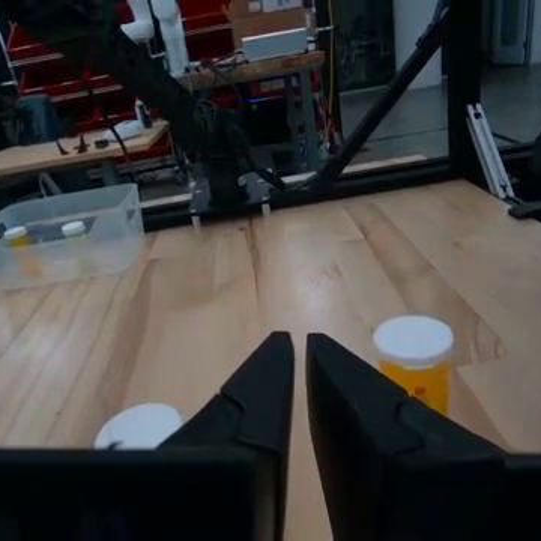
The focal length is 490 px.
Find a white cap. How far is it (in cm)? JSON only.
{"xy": [414, 338], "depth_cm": 28.5}
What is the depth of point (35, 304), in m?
0.569
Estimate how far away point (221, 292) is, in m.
0.525
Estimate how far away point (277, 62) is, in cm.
221.5
